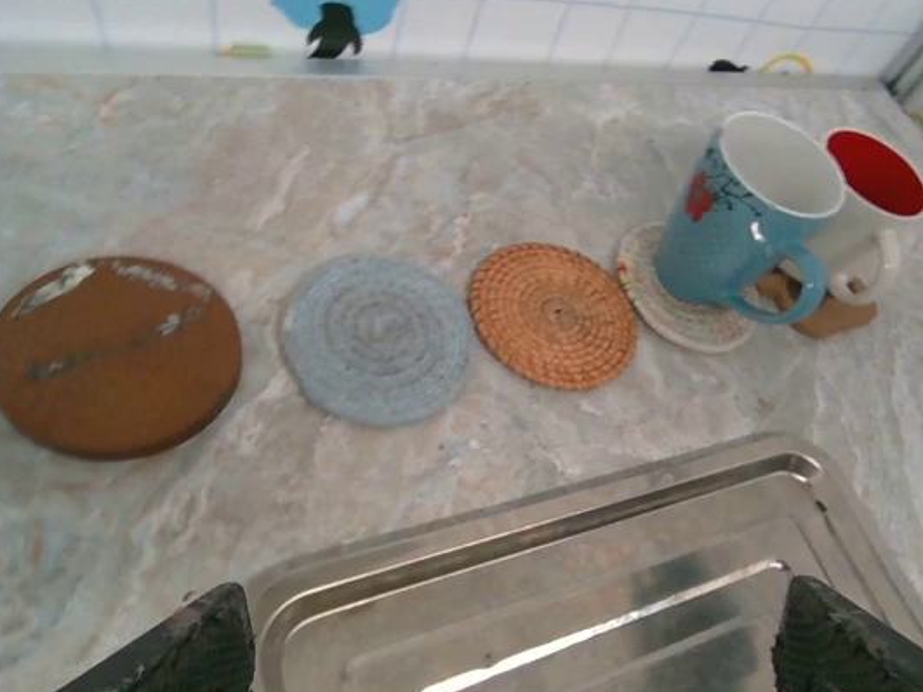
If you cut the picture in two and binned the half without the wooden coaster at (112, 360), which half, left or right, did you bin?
Right
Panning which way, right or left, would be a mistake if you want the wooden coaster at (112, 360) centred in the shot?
Right
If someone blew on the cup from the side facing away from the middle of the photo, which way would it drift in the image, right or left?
Left
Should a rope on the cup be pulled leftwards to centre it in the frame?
Yes
